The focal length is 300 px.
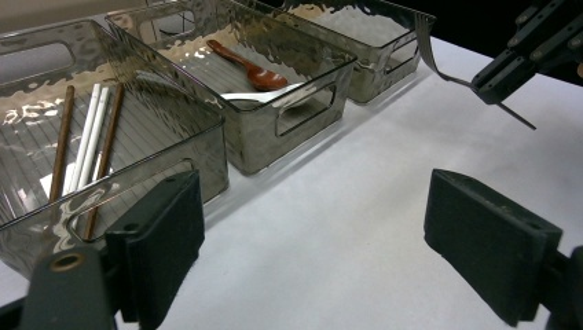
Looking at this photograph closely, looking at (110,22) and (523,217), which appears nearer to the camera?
(523,217)

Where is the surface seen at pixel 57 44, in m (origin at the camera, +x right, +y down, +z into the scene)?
(-0.271, -0.139, 0.342)

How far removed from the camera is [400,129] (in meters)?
0.35

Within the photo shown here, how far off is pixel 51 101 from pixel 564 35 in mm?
502

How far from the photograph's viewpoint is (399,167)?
1.014ft

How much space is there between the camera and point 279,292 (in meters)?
0.21

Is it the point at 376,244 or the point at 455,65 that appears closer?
the point at 376,244

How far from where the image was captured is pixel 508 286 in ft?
0.22

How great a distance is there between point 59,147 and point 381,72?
0.36m

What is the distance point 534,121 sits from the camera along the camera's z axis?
38.2 cm

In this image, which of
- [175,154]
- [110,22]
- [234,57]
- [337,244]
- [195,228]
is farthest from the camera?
[234,57]

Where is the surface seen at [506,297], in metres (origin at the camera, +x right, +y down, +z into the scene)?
(0.049, 0.030, 0.067)

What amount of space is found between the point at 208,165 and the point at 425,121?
0.888ft

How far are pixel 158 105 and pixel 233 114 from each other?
130 millimetres

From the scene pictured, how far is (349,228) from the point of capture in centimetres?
25.3

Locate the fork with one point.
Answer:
(429, 51)

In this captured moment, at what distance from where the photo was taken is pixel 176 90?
276mm

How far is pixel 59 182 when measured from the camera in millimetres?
263
